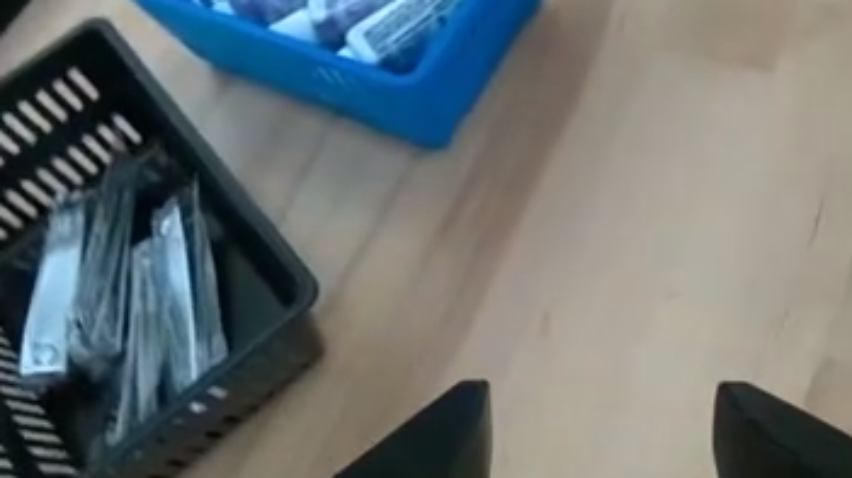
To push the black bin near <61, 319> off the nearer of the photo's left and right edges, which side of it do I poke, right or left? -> right
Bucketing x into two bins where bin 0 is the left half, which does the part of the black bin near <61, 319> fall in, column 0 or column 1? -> column 0
